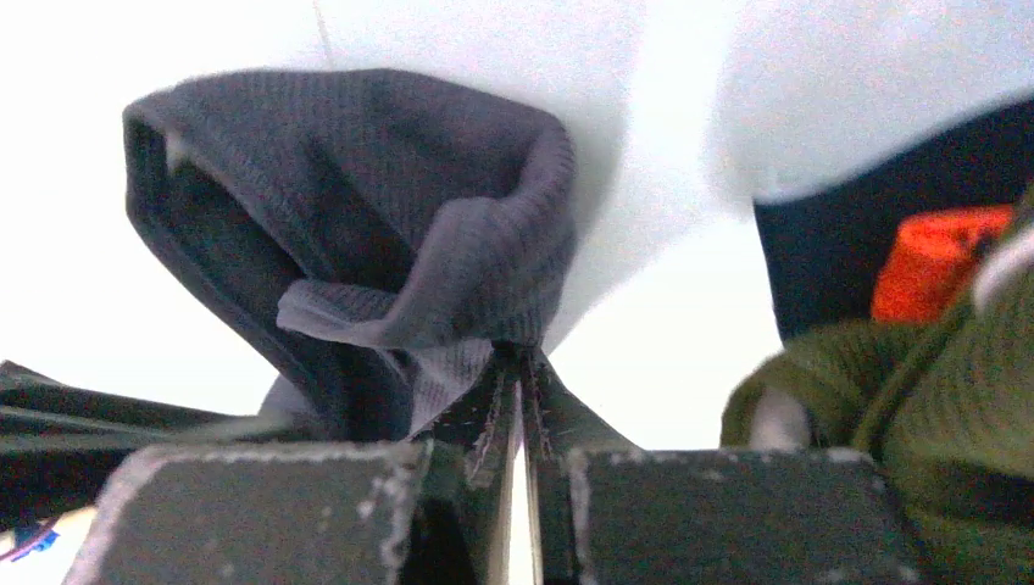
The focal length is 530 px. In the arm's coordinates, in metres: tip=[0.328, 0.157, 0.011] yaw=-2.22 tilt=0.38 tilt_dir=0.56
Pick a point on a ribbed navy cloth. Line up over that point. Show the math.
Ribbed navy cloth: pixel (350, 206)
Spot straight below the gripper: (521, 351)
Error right in the picture ≈ -0.036 m
Error up in the picture ≈ 0.049 m
Picture right, in the arm's axes = (cos(yaw), sin(yaw)) = (cos(-2.22), sin(-2.22)) = (-0.605, -0.797)
Picture up, in the arm's axes = (-sin(yaw), cos(yaw)) = (0.797, -0.605)
Move = error right × picture right + error up × picture up = -0.036 × (-0.605, -0.797) + 0.049 × (0.797, -0.605) = (0.061, -0.001) m
Goal = tip + move = (0.328, 0.157) + (0.061, -0.001) = (0.389, 0.156) m
Length of the move = √(0.061² + (-0.001)²) = 0.061 m
Lined up to begin with (within 0.02 m)? 0.061 ≥ 0.02, so no
